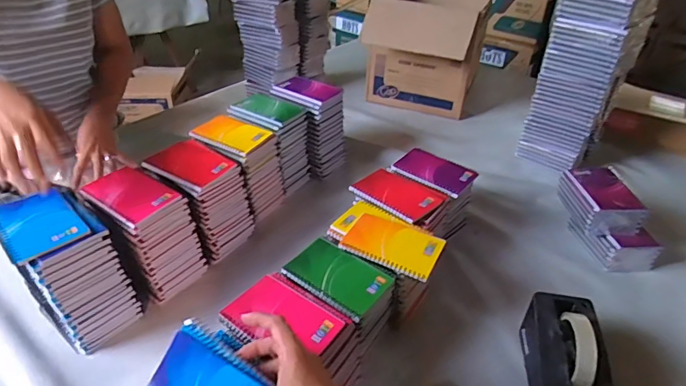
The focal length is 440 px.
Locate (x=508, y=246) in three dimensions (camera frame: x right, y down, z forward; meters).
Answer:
(0.301, 0.096, 0.796)

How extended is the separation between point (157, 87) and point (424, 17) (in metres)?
1.421

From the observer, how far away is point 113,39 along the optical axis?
3.190 ft

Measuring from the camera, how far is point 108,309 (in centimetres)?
61.9

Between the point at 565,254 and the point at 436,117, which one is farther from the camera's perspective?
the point at 436,117

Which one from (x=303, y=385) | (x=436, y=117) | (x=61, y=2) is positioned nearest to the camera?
(x=303, y=385)

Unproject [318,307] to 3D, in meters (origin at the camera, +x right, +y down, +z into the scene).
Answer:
(-0.029, 0.138, 0.537)

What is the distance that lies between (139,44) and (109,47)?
5.104ft

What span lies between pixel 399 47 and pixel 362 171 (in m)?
0.369

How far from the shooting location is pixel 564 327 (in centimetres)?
55.1

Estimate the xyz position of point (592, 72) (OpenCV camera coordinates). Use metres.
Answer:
(0.483, -0.233, 0.839)

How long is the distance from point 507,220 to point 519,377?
32.6 centimetres

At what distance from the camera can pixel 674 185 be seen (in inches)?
37.59

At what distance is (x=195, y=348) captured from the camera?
44.5 centimetres

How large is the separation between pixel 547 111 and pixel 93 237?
876 mm

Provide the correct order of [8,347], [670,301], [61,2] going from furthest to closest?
[61,2]
[670,301]
[8,347]

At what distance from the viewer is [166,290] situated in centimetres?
68.1

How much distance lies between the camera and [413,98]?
3.890 feet

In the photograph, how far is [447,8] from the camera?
3.341ft

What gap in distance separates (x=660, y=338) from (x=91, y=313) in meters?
0.822

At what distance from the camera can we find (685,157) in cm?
100.3

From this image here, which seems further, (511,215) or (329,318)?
(511,215)

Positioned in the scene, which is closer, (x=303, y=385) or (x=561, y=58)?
(x=303, y=385)
